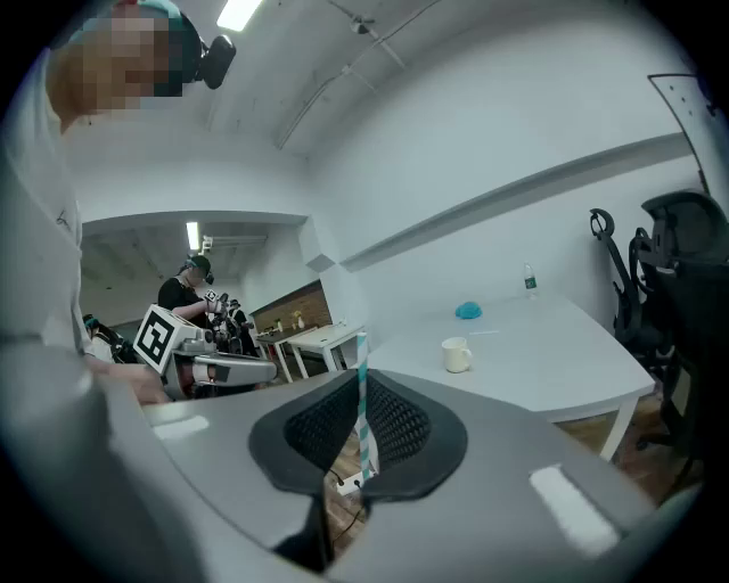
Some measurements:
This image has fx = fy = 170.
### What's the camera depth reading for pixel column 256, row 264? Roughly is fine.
4.0 m

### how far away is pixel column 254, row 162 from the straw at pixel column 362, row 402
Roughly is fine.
2.4 m

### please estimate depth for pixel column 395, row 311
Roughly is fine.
1.8 m

